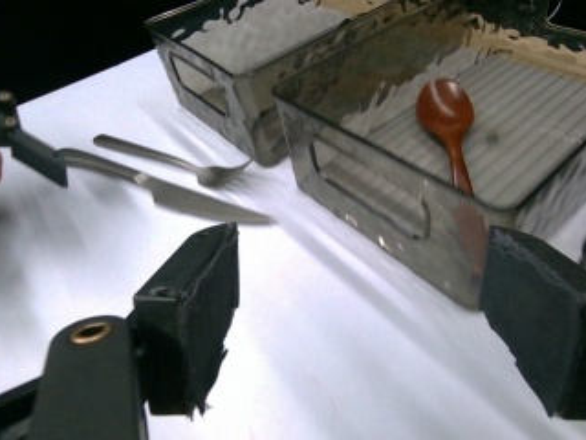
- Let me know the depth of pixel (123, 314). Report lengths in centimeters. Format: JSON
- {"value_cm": 23.9}
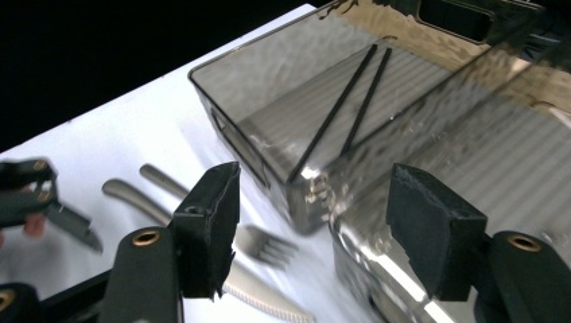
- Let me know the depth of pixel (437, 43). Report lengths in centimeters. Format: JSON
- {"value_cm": 32.8}
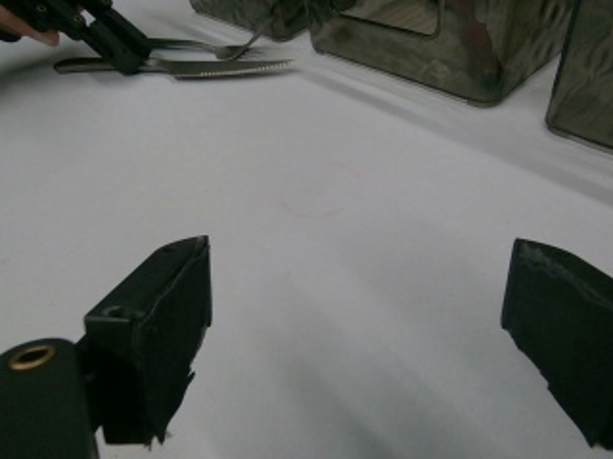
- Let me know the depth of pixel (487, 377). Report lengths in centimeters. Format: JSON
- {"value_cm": 12.6}
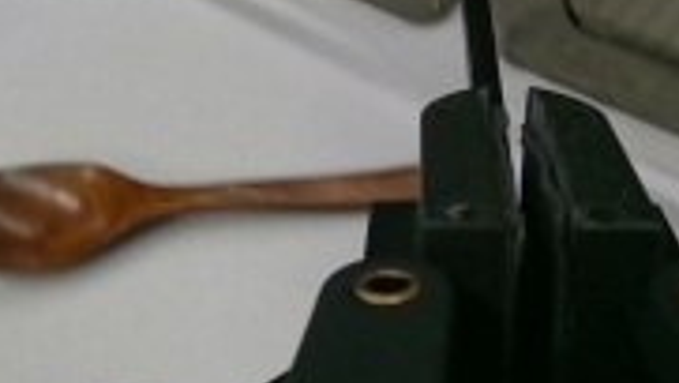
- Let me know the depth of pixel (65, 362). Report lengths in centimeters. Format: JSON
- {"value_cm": 24.8}
